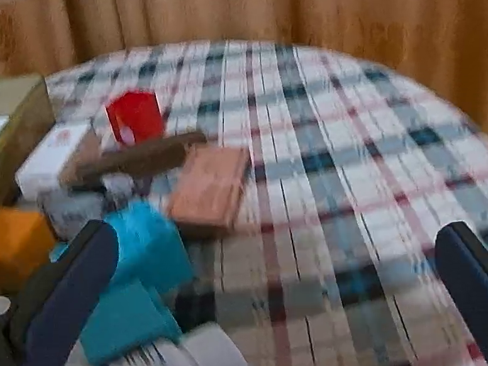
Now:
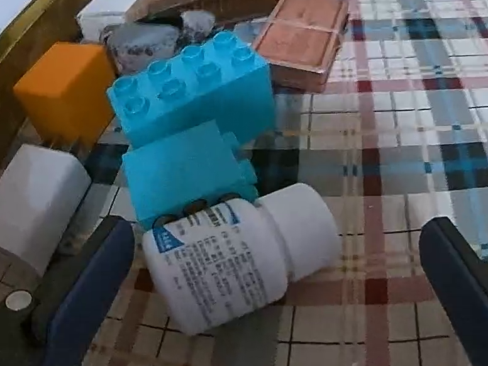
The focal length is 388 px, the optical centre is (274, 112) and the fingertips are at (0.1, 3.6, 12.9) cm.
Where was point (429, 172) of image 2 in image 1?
[326, 296]
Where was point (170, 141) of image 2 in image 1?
[105, 297]
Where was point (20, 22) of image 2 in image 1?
out of view
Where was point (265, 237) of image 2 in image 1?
out of view
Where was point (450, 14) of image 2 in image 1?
[344, 143]
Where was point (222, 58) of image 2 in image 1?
[140, 225]
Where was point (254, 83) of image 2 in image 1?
[168, 245]
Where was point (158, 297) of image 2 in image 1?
out of view
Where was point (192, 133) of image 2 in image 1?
[121, 290]
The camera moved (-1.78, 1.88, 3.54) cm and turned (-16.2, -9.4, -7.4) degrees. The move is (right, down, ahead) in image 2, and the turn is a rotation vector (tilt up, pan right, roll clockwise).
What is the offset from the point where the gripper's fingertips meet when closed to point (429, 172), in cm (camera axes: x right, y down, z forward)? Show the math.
Match in image 1: (326, 296)
Lens distortion: too large to triangulate
Depth by eye ≈ 14.9 cm
Right of the camera ≈ 6.4 cm
Down from the camera ≈ 2.5 cm
Offset = (right, down, depth) - fingertips = (6.4, 2.5, 14.9) - (0.1, 3.6, 12.9) = (6.3, -1.1, 2.0) cm
Would closing now pinch that exact spot? no
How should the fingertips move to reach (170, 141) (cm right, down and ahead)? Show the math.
Match in image 1: (105, 297)
Lens distortion: too large to triangulate
Depth by eye ≈ 13.8 cm
Right of the camera = (x - centre x) · depth / focal length = (170 - 274) · 13.8 / 388 = -3.7 cm
Down from the camera = (y - centre y) · depth / focal length = (141 - 112) · 13.8 / 388 = 1.0 cm
Offset = (right, down, depth) - fingertips = (-3.7, 1.0, 13.8) - (0.1, 3.6, 12.9) = (-3.8, -2.6, 0.9) cm
Would closing now pinch that exact spot? no
